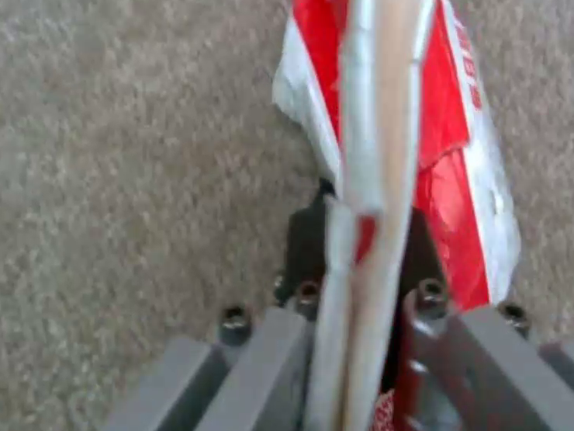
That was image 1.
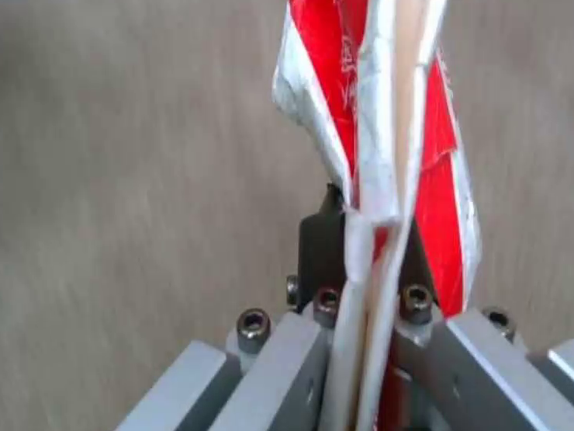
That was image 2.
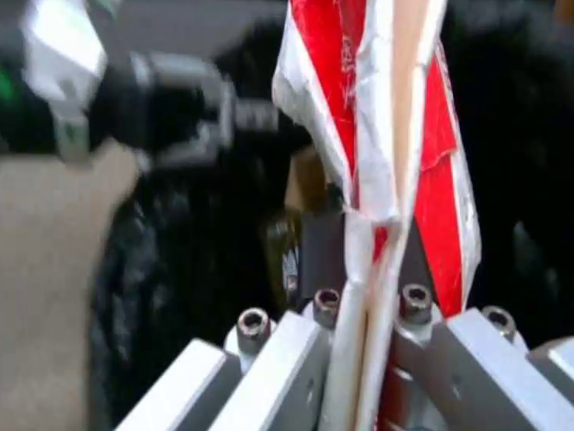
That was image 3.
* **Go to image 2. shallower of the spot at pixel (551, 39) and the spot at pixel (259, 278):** the spot at pixel (259, 278)
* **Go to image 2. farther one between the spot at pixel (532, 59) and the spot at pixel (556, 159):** the spot at pixel (532, 59)
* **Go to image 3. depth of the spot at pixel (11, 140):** 0.188m
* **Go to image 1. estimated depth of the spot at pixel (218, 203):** 0.131m
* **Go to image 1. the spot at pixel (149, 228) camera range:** 0.128m
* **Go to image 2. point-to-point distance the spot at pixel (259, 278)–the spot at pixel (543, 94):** 0.386m
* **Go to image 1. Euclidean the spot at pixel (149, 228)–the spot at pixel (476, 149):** 0.108m
